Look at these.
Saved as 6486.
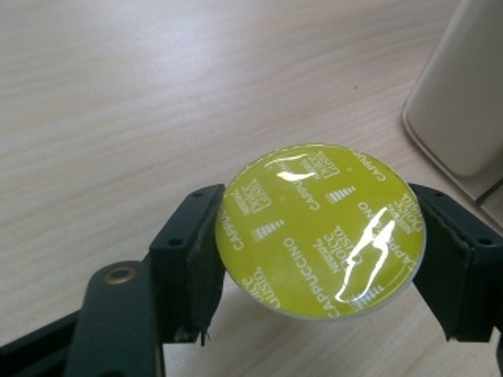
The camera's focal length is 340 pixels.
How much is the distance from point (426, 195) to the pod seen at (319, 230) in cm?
3.3cm.
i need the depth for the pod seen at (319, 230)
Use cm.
7.7cm.
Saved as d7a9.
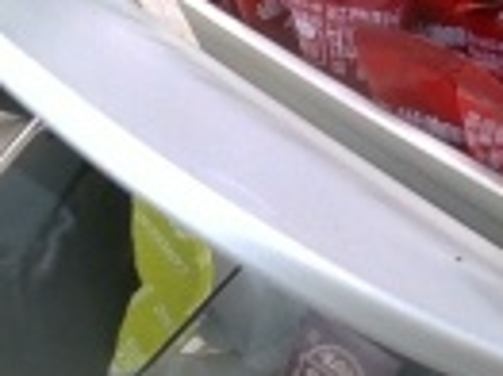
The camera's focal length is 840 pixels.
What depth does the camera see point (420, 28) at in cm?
14.4cm.
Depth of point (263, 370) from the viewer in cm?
16.9cm.
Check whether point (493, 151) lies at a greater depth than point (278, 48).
No.
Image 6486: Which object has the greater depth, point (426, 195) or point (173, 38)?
Point (173, 38).
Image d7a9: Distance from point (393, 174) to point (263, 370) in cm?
5.0cm.
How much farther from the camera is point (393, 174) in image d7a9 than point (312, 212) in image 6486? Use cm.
6.6cm.
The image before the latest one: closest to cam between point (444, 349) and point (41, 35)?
Point (444, 349).
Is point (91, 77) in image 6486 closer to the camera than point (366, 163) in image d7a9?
No.
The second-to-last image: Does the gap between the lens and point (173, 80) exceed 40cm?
No.
